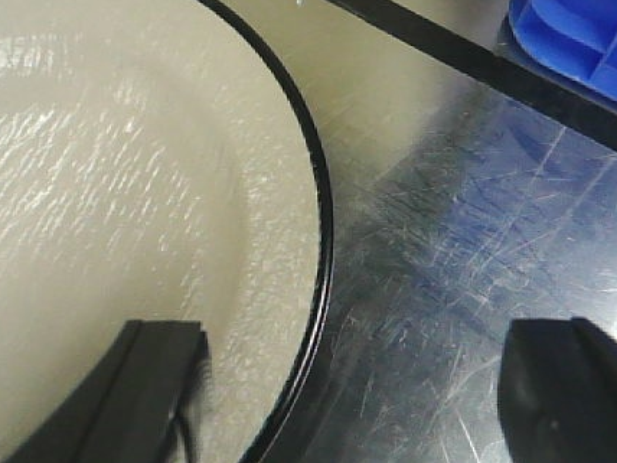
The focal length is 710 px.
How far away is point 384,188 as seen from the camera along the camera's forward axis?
1.021ft

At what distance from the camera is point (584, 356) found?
0.322ft

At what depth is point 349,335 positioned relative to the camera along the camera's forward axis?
29.4 centimetres

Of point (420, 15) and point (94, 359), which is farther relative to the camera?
point (420, 15)

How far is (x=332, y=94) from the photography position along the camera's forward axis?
32.8 cm

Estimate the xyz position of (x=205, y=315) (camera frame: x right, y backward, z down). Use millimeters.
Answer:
(-36, -260, 30)

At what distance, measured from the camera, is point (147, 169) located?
285 millimetres

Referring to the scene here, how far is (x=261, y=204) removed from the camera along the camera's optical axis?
255mm

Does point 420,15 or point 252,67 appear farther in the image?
point 420,15

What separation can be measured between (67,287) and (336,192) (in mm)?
114

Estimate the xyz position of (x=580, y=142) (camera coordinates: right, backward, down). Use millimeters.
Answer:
(122, -312, -40)

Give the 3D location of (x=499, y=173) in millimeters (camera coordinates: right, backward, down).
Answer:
(84, -310, -25)

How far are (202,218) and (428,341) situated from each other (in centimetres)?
10.3

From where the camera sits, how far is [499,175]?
1.016 ft

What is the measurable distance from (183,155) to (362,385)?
0.115 m

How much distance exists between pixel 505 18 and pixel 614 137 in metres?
0.078

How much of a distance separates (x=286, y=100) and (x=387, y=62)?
9.9 centimetres

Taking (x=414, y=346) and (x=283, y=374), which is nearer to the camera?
(x=283, y=374)

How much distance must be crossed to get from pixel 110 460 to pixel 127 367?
18 mm

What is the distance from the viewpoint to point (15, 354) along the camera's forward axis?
0.270 m

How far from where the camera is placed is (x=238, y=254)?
0.848ft
